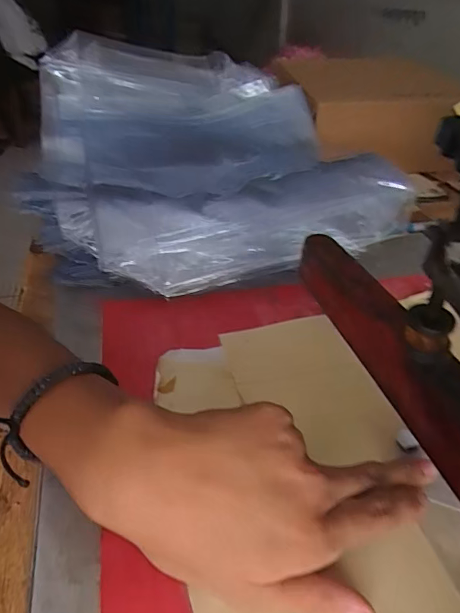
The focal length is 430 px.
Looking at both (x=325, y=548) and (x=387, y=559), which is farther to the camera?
(x=387, y=559)

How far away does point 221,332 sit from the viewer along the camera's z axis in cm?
34.2

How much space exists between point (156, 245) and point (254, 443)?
208mm

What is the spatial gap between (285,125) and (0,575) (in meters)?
0.523

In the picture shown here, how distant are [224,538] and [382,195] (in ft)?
1.018

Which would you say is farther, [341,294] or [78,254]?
[78,254]

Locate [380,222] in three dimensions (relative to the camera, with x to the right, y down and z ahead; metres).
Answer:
(0.131, -0.073, 0.369)

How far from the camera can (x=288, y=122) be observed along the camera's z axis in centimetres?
53.9

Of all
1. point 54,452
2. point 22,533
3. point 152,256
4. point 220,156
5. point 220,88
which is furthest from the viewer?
point 220,88

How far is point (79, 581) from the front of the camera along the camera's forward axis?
0.204m

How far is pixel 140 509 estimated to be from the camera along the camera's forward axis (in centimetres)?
17.7

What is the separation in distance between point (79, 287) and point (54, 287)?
0.023m

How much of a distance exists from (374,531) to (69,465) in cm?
14.3

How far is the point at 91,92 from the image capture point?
547mm

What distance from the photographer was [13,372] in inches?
9.20

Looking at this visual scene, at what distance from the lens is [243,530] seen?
0.582ft

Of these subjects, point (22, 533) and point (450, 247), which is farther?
point (22, 533)

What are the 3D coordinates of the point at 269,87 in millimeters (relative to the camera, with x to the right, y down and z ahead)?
(53, -297, 576)

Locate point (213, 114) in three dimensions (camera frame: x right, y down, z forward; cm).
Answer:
(-2.1, -25.3, 56.3)

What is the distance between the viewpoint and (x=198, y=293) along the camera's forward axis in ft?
1.255

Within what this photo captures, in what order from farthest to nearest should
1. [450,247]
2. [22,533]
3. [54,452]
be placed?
[22,533] → [54,452] → [450,247]

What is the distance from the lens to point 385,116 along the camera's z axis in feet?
1.769

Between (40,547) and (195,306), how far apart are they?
20.7 cm
